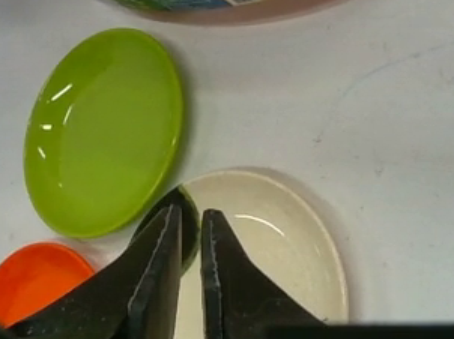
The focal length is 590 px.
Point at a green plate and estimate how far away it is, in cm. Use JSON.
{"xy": [105, 119], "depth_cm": 42.2}
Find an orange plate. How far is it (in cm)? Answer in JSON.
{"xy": [39, 272], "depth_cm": 42.1}
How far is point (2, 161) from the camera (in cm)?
49.2
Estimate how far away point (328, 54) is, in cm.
33.5
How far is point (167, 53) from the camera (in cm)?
40.8
